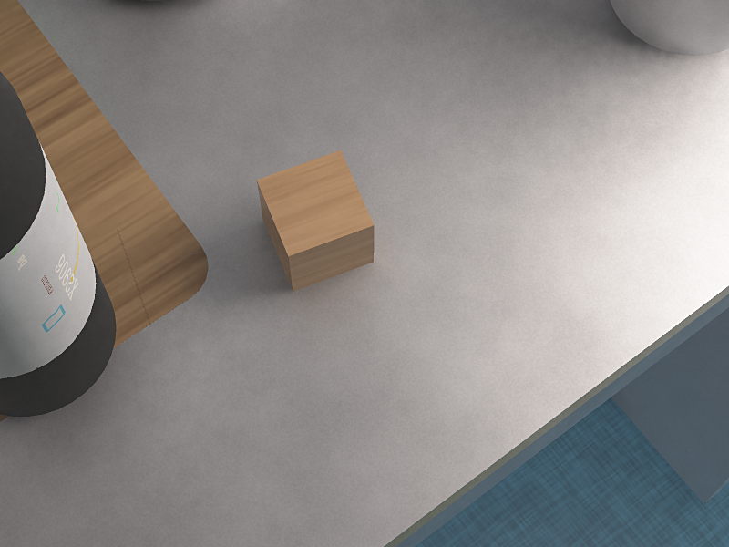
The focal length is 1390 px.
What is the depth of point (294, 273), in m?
0.474
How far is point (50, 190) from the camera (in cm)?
38.2
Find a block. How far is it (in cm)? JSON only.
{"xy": [316, 220], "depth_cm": 46.5}
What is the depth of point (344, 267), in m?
0.487
